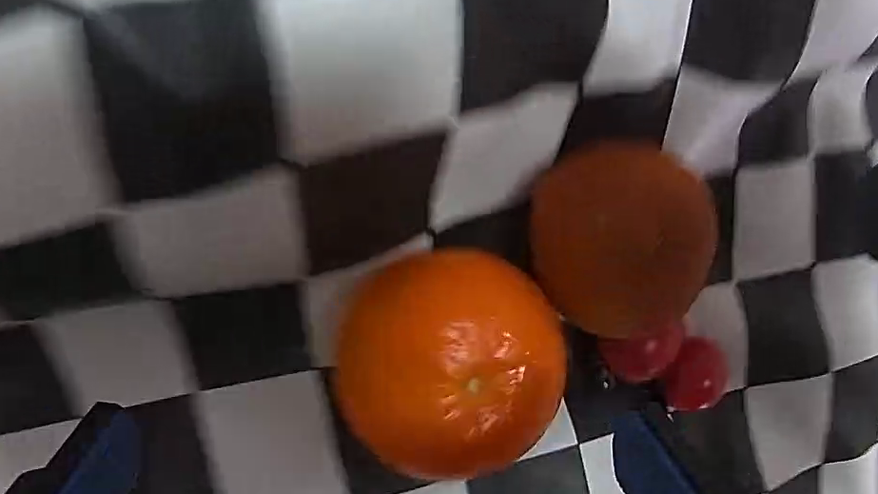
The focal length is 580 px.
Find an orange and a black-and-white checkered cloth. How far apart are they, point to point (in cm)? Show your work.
Orange: pixel (451, 347), depth: about 13.3 cm
Black-and-white checkered cloth: pixel (81, 111), depth: about 10.1 cm
Offset across the image: about 9.0 cm
Depth offset = 13.3 - 10.1 = 3.2 cm
Straight-line distance = sqrt(offset across the image^2 + depth offset^2) = sqrt(9.0^2 + 3.2^2) = 9.6 cm
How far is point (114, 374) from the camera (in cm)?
15.4
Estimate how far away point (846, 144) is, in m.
0.170
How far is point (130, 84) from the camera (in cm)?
10.2
